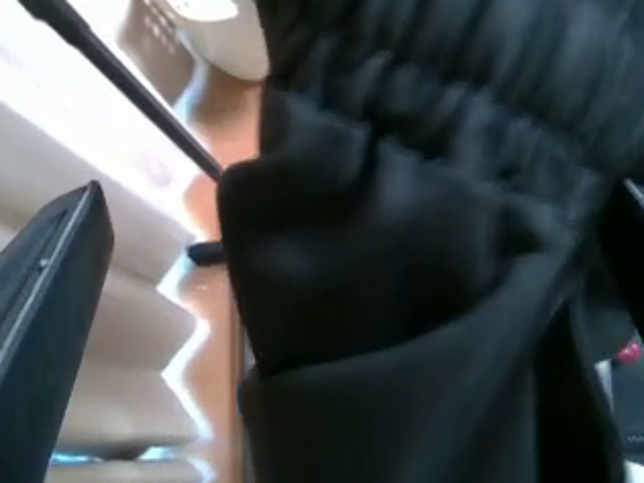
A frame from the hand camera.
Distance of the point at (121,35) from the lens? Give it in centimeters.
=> 100.9cm
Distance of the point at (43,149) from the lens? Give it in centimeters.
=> 82.7cm
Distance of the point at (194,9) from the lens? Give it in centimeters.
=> 116.4cm
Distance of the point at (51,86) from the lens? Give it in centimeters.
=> 84.9cm
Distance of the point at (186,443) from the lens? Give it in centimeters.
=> 118.0cm
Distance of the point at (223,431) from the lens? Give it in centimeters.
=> 123.9cm
